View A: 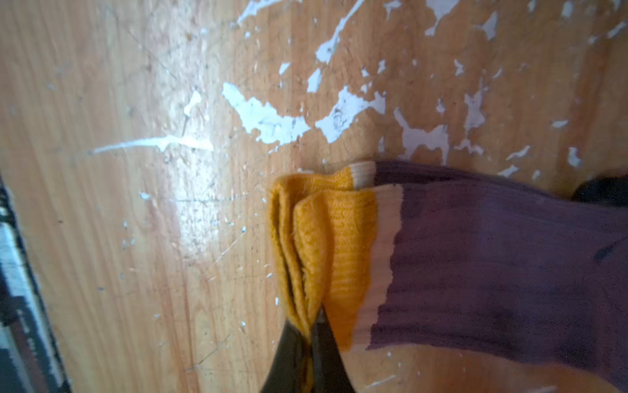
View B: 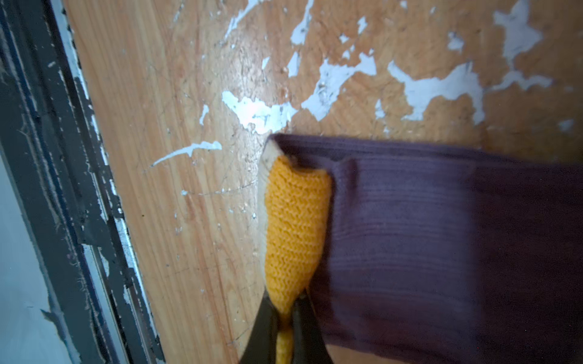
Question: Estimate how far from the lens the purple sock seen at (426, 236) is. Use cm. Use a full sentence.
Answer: The camera sees the purple sock seen at (426, 236) at a depth of 8.1 cm.

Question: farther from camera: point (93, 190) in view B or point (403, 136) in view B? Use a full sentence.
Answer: Of point (93, 190) in view B and point (403, 136) in view B, the one sitting further away is point (93, 190) in view B.

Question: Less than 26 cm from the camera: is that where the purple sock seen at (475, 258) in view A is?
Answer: yes

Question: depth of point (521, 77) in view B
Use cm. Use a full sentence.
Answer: In camera coordinates, point (521, 77) in view B has a depth of 6.9 cm.

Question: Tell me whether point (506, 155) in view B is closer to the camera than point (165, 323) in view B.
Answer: yes

